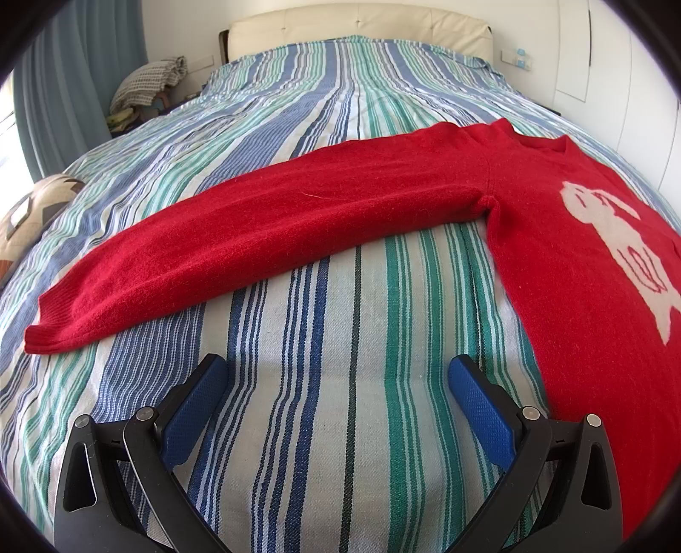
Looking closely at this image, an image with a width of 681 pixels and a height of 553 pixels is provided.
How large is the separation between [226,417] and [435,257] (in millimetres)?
116

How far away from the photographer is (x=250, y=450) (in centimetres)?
7.2

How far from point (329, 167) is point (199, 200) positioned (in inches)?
3.75

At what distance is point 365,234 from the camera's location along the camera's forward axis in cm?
12.9

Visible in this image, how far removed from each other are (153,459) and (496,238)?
17.5 centimetres

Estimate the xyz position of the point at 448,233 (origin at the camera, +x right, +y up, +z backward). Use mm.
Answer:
(62, 28, -135)

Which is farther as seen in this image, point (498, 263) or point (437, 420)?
point (498, 263)

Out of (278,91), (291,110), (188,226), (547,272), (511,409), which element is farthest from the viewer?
(278,91)

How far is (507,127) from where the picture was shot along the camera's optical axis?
23.6cm

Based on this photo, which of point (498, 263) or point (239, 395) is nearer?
point (239, 395)

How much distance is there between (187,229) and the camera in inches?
5.33

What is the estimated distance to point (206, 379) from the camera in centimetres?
8.0

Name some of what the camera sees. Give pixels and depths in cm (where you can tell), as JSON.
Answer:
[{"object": "sweater", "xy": [553, 238], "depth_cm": 12.0}, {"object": "headboard", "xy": [362, 30]}, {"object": "striped bed", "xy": [340, 425], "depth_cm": 7.7}]

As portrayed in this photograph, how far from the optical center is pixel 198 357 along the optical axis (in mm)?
95

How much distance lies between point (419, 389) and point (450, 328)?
3.0 cm

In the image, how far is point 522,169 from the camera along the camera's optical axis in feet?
0.568

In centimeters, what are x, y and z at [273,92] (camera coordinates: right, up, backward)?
(-18.8, 57.0, -61.4)

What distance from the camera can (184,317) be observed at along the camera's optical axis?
107 millimetres
